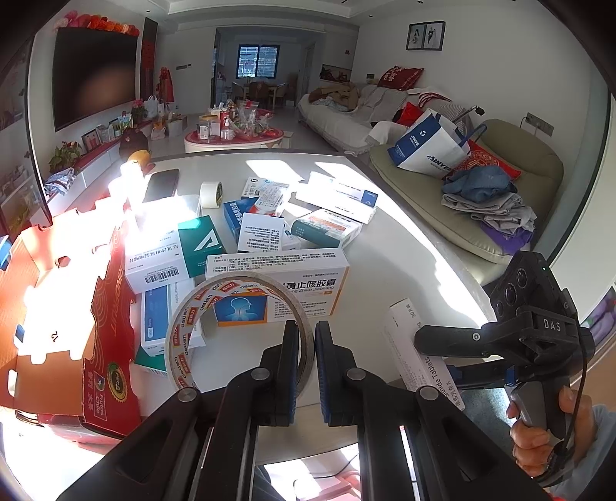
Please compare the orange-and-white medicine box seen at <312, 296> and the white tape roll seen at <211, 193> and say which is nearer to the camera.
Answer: orange-and-white medicine box
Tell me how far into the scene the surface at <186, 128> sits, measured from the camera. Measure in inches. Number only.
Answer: 116.6
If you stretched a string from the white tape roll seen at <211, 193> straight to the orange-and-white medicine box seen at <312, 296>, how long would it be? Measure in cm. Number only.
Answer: 25.1
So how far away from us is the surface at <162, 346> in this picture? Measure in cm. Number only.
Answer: 17.0
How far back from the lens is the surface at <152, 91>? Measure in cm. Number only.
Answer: 248.4
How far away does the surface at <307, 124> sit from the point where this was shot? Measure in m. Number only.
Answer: 3.144
